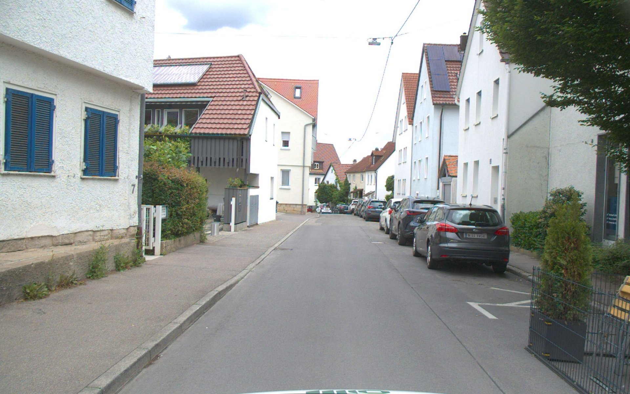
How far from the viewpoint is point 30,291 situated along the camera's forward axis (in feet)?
21.1

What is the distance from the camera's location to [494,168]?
17.6 m

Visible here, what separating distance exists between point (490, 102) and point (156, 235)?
11.9 metres

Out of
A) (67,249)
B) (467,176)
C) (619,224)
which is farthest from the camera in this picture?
(467,176)

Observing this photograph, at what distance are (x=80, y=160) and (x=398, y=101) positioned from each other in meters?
45.5

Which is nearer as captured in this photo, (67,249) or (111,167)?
(67,249)

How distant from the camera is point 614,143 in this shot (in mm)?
9306

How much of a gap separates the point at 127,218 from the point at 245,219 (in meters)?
12.3

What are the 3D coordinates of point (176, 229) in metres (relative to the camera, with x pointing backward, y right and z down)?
(-12.82, -3.49, 0.83)

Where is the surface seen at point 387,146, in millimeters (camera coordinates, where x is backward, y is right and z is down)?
(-78713, 9930, -6715)

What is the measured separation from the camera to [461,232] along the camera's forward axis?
37.5 feet

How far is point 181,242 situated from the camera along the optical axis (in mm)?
13300

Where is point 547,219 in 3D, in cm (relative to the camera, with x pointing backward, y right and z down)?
(-1349, 579, 63)

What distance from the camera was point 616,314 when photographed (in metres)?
4.71

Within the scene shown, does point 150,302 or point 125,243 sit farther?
point 125,243

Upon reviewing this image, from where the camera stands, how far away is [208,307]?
6904 mm

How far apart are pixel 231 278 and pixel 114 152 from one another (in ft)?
9.73

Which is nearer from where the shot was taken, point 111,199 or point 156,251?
point 111,199

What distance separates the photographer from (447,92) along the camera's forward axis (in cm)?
3530

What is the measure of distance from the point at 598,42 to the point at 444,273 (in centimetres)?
576

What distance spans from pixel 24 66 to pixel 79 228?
2.51 m

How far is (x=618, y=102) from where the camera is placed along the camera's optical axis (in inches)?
351

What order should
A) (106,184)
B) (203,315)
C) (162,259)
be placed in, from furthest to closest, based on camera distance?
(162,259)
(106,184)
(203,315)
